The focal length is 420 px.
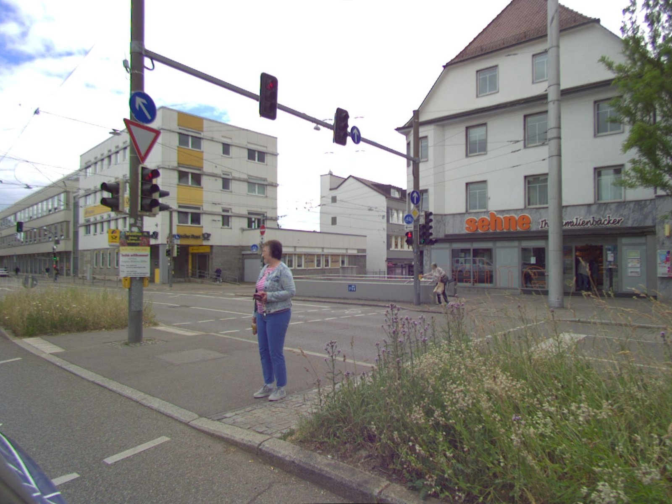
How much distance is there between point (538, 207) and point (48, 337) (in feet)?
64.6

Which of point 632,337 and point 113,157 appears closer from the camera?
point 632,337

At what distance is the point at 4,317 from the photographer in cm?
978

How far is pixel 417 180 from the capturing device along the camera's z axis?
23.6 metres

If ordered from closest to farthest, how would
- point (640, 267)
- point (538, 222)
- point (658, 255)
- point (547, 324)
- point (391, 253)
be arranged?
point (547, 324) → point (658, 255) → point (640, 267) → point (538, 222) → point (391, 253)

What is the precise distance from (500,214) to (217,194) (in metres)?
27.6

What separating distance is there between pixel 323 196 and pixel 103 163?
28509 millimetres

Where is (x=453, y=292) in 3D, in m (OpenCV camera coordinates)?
(5.58, 1.84, 19.66)

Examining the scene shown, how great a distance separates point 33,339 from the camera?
8260 millimetres

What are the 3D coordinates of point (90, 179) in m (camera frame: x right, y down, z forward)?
(-29.05, -8.40, 50.73)

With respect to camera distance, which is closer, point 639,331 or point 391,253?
point 639,331

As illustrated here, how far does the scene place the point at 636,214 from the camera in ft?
57.2

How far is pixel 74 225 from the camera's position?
5884cm

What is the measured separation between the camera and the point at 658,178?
41.4 ft

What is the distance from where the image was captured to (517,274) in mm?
20387

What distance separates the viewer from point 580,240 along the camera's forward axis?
1908cm

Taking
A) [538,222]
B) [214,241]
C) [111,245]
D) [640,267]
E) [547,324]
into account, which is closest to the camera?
[547,324]

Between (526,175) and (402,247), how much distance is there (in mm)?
39876

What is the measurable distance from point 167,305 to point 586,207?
60.7ft

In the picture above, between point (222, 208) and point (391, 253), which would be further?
point (391, 253)

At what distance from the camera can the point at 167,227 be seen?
36.9 meters

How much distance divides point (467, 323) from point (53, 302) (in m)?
10.1

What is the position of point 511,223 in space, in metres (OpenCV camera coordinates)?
(8.78, -1.38, 20.64)
